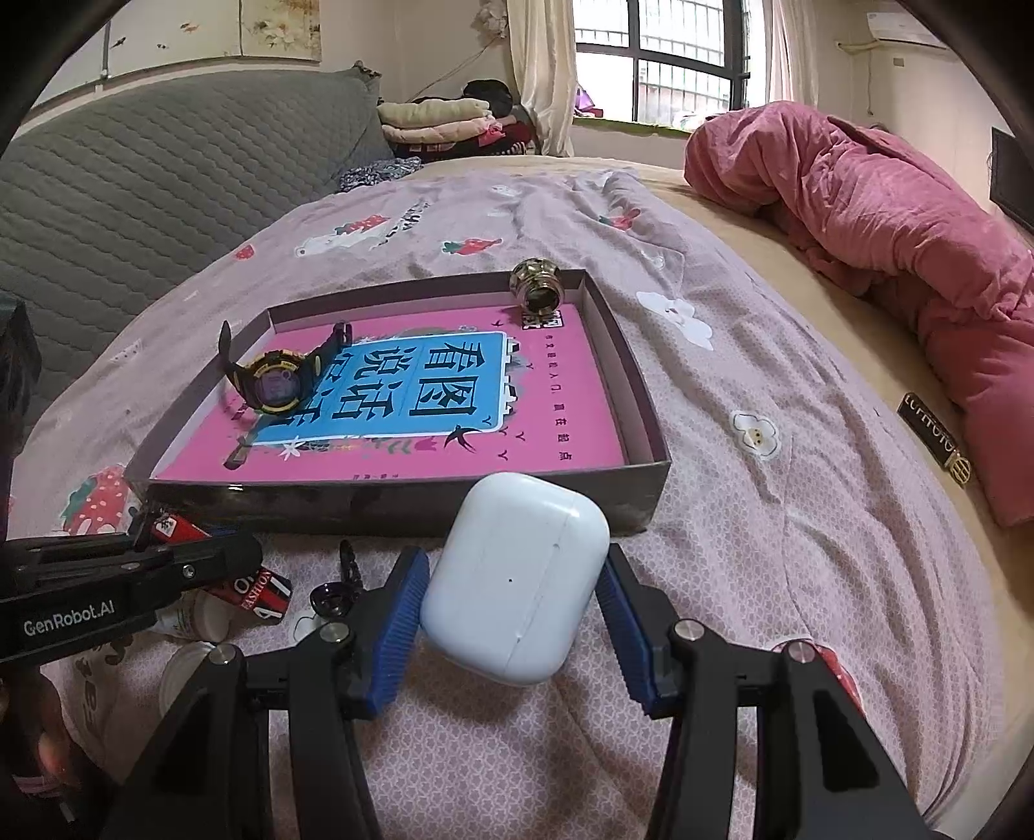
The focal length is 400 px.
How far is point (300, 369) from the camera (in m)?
0.22
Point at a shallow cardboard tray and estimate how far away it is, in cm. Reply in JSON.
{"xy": [401, 501], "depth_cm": 15.1}
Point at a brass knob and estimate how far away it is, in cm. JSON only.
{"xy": [538, 288], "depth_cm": 27.6}
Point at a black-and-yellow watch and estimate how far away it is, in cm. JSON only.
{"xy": [275, 382], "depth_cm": 21.2}
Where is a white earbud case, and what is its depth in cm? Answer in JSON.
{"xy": [517, 576], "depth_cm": 9.9}
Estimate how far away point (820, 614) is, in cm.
12.7
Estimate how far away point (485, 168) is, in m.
1.09
